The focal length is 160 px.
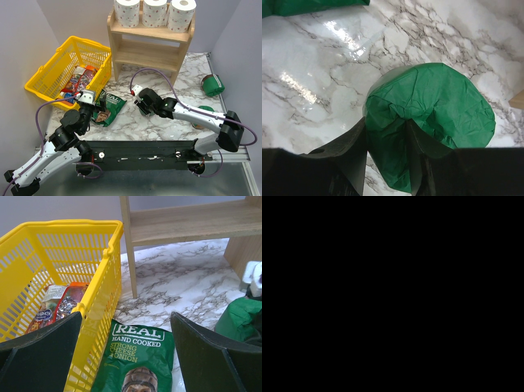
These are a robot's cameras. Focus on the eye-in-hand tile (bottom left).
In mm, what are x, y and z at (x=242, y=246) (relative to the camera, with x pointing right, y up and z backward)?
(369, 165, -527)

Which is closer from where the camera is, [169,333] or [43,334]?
[43,334]

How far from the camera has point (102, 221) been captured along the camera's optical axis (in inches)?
16.84

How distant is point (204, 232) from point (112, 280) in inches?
10.30

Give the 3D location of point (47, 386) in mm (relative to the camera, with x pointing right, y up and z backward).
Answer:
(-49, -52, -91)

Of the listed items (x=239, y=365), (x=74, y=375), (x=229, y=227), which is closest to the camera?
(x=239, y=365)

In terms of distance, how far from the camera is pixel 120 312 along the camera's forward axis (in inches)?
20.56

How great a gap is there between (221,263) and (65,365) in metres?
0.679

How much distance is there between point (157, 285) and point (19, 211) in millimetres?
537

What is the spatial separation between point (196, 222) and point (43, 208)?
0.504m

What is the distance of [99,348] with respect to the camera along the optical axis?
15.52 inches

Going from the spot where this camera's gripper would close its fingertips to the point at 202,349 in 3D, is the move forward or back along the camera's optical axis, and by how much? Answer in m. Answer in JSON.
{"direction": "back", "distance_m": 0.065}

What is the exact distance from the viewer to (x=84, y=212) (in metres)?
0.584

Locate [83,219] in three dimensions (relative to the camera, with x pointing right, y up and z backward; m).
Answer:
(-0.138, 0.214, -0.446)

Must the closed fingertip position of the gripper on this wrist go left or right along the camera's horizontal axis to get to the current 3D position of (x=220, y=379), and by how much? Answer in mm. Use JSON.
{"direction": "right", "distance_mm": 44}

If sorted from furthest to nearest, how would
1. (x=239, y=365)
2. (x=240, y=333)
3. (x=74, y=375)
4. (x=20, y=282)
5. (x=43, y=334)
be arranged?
1. (x=20, y=282)
2. (x=240, y=333)
3. (x=74, y=375)
4. (x=43, y=334)
5. (x=239, y=365)

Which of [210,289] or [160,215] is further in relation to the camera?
[210,289]

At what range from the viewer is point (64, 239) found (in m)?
0.483

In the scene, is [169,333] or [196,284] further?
[196,284]

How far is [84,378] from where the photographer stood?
1.050 ft

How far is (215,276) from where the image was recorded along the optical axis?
1.933 feet

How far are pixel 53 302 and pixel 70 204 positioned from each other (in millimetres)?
352

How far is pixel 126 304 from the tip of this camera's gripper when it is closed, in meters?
0.393

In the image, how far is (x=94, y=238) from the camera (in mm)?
463

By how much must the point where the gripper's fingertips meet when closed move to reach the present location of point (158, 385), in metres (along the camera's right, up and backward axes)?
(0.060, -0.164, -0.176)

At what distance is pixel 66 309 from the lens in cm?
45.2

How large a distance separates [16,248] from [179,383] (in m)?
0.561
